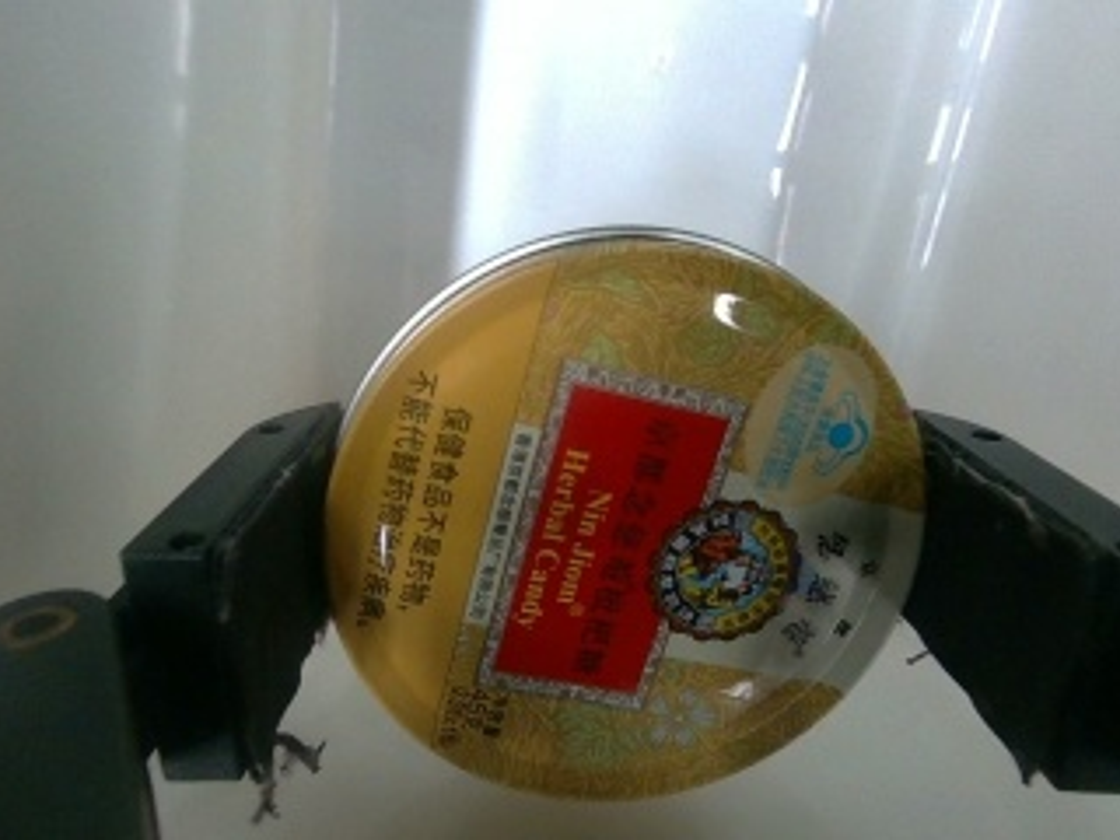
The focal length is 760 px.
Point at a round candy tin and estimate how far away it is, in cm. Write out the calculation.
Pixel: (628, 495)
Endpoints: (330, 514), (918, 514)
Size in pixels = 918 - 330 = 588 px
Physical size ~ 6.6 cm
Depth = focal length * physical size / size in pixels = 760 * 6.6 / 588 = 8.5 cm
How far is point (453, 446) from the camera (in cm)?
8.0
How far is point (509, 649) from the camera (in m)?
0.086
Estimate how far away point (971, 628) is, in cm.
8.4
